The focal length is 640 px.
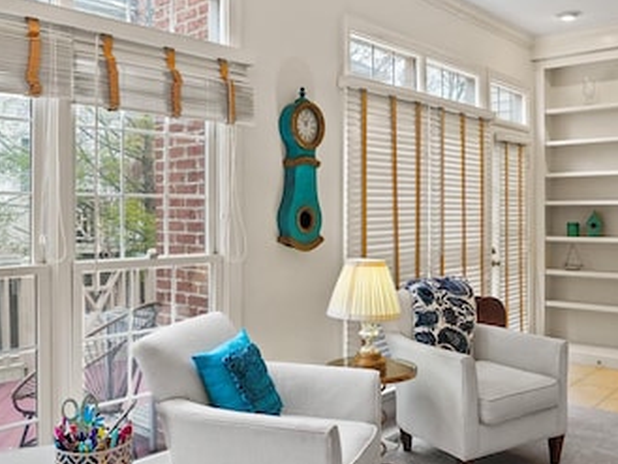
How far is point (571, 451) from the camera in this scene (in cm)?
355

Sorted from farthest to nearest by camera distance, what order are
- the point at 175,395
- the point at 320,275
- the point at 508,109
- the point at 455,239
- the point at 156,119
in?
the point at 508,109 > the point at 455,239 > the point at 320,275 > the point at 156,119 > the point at 175,395

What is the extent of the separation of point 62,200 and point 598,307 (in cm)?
479

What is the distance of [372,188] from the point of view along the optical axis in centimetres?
390

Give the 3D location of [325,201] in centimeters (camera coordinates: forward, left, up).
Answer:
(357, -9, 17)

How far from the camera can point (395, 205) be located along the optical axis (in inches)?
159

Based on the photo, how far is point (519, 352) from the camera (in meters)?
3.61

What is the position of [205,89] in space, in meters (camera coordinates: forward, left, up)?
(2.84, 0.46, 0.64)

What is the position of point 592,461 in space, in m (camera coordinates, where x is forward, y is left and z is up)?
(3.42, -1.48, -1.19)

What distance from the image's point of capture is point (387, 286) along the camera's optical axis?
3.08 m

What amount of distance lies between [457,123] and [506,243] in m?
1.31

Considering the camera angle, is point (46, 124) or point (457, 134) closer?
point (46, 124)

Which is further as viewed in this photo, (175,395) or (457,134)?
(457,134)

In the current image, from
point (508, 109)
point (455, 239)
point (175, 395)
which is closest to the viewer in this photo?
point (175, 395)

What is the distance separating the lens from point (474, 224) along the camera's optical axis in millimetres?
4908

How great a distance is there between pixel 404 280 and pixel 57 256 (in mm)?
2322

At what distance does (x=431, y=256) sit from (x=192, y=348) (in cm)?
233

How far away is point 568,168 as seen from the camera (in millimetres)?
6004

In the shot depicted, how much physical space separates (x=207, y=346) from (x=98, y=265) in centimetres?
55

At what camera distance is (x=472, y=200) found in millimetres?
4896

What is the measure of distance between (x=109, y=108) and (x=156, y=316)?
96cm

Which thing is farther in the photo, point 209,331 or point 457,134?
point 457,134

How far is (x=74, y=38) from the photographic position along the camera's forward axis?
7.80ft
